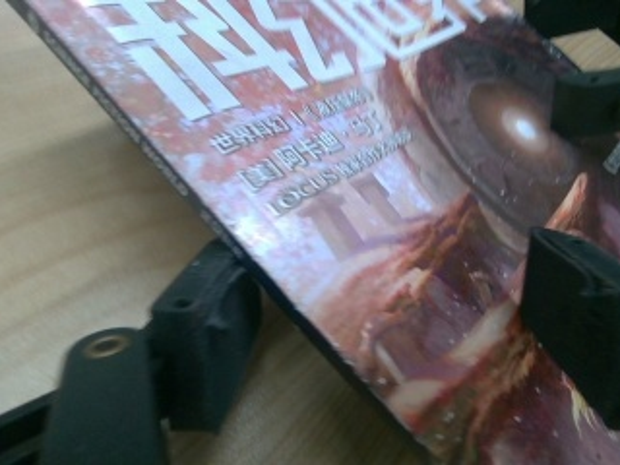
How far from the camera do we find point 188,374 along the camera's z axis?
68 mm

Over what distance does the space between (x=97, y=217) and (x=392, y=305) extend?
86 millimetres

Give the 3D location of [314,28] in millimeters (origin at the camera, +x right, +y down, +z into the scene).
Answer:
(2, -62, 127)

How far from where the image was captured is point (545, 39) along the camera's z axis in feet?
0.616

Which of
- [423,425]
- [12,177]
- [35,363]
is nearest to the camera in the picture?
[423,425]

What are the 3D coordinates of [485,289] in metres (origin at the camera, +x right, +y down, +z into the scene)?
(0.040, 0.013, 0.092)

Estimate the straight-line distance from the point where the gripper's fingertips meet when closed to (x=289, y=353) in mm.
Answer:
36

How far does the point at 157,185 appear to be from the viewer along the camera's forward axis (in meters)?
0.132

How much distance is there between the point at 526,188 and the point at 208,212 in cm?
9.4

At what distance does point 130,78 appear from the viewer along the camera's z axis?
87mm

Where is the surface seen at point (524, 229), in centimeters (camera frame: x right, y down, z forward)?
(5.8, -0.1, 10.8)

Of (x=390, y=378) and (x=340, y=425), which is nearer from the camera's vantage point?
(x=390, y=378)

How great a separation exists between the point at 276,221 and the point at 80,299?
0.060 metres

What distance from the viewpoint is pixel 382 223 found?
0.304ft

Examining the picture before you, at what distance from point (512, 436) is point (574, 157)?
11.1 cm

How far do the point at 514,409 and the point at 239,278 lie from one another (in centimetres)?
6.0

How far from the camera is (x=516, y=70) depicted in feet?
0.548

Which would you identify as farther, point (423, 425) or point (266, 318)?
point (266, 318)

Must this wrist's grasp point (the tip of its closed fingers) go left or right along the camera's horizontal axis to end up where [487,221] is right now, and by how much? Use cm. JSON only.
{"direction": "right", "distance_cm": 2.5}

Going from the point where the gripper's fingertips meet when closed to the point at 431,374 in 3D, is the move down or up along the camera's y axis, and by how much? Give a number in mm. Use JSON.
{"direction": "down", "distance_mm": 20}

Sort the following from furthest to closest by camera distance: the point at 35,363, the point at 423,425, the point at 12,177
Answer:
the point at 12,177, the point at 35,363, the point at 423,425

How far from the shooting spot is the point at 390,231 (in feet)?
0.302

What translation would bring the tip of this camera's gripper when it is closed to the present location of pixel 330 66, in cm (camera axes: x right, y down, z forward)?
(-1.4, -5.4, 0.6)

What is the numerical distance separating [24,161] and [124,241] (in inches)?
1.45

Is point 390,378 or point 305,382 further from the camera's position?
point 305,382

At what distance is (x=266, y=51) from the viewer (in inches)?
4.22

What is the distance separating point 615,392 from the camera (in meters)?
0.063
